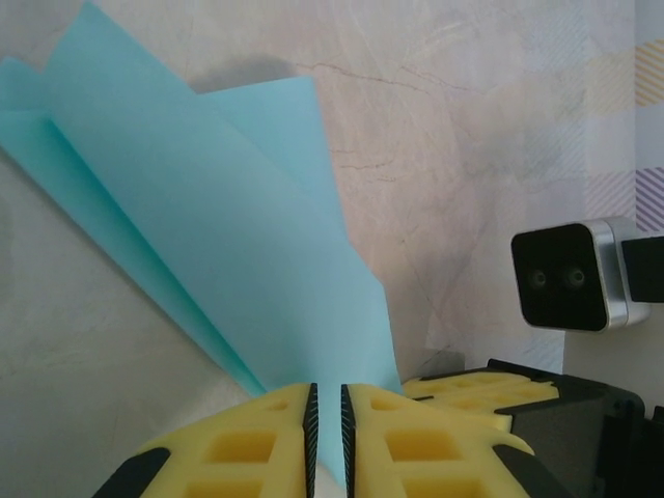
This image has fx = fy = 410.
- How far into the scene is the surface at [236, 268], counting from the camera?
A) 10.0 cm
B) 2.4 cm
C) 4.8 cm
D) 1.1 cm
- A
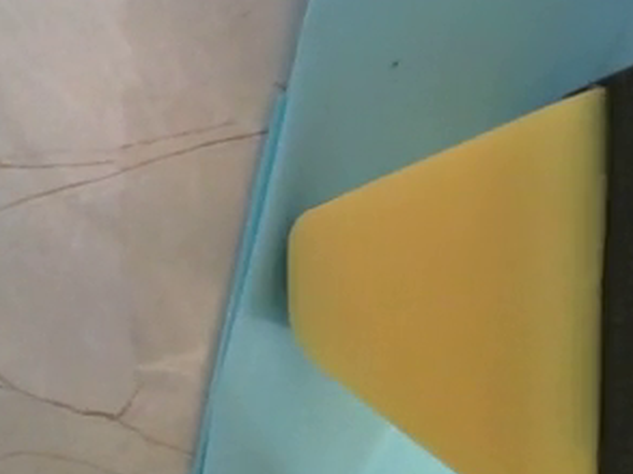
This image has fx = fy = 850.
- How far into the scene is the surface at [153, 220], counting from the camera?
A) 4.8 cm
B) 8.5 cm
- B
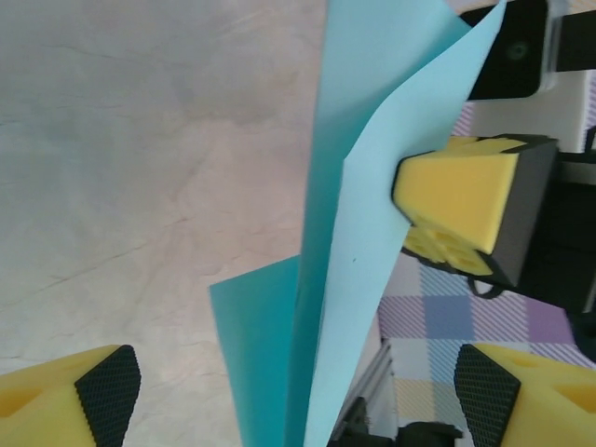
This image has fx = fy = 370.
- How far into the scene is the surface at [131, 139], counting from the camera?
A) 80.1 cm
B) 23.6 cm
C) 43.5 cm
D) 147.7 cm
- B
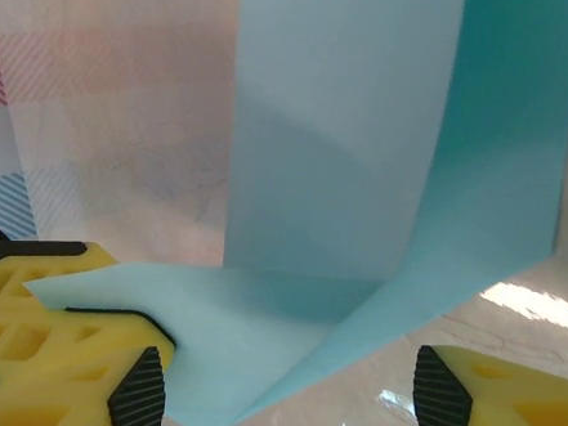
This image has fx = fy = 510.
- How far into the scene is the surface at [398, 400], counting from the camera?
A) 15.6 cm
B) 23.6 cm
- A
